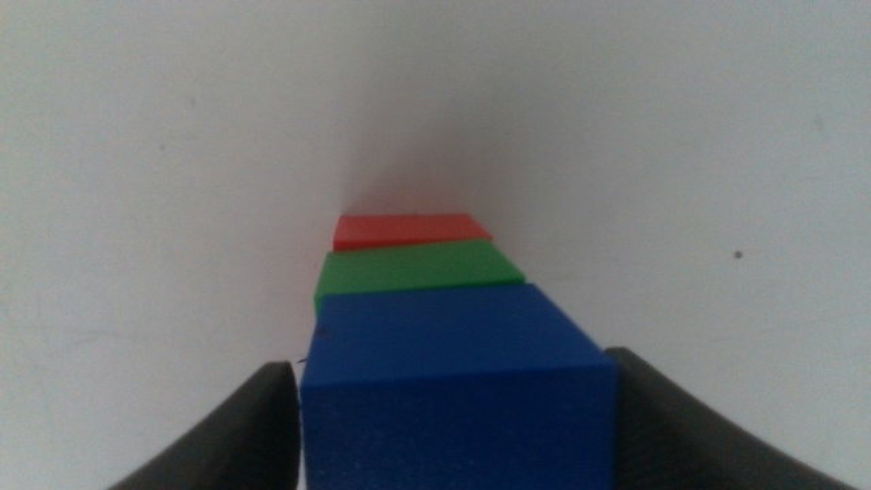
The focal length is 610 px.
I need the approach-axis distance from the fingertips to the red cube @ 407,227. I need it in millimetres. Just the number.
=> 109
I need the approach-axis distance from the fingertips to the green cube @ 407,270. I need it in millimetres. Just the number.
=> 67
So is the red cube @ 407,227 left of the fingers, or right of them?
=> left
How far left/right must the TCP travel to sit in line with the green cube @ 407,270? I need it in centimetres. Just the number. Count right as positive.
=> -1.3
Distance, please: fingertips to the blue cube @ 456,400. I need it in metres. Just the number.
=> 0.007
